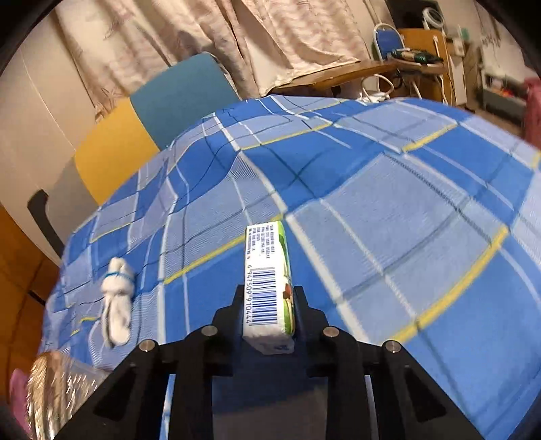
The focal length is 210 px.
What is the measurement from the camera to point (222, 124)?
42.8 cm

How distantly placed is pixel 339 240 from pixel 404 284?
69mm

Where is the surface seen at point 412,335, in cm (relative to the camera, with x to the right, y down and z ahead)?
(9.2, 6.3, 9.9)

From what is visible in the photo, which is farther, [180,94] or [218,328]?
[180,94]

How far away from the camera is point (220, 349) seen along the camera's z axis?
0.236 ft

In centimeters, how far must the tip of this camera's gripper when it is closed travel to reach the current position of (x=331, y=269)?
5.8

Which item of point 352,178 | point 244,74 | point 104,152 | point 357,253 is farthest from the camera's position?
point 244,74

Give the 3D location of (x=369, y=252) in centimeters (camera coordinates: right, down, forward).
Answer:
(8.0, 1.2, 15.3)

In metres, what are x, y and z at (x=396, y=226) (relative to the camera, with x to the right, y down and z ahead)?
(0.108, -0.008, 0.153)

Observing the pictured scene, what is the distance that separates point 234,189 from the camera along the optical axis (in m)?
0.301

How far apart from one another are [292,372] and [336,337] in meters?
0.066

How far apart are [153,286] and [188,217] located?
0.122 m

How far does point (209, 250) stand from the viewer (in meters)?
0.235

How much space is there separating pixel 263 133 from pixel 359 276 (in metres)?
0.294

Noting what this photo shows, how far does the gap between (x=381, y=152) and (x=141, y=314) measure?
35.7 cm

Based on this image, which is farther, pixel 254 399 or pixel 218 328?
pixel 254 399

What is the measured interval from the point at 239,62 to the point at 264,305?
0.996 metres

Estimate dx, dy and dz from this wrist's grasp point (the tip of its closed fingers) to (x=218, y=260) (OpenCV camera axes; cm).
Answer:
(-5.5, -1.1, 8.9)

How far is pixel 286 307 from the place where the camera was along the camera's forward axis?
98 millimetres

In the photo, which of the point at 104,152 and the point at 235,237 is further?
the point at 104,152

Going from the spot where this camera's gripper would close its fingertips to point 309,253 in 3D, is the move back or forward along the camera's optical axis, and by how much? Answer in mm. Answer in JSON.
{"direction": "forward", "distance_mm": 50}

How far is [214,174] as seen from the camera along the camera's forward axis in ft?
1.151

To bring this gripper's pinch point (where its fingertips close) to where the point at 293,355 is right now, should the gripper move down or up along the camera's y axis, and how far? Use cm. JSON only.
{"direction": "down", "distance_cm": 4.5}

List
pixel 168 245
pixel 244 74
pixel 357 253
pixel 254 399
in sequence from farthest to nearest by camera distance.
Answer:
pixel 244 74
pixel 168 245
pixel 357 253
pixel 254 399

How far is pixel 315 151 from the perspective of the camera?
9.87 inches

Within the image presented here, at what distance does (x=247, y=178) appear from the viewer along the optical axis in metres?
0.295

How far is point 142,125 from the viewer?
2.057ft
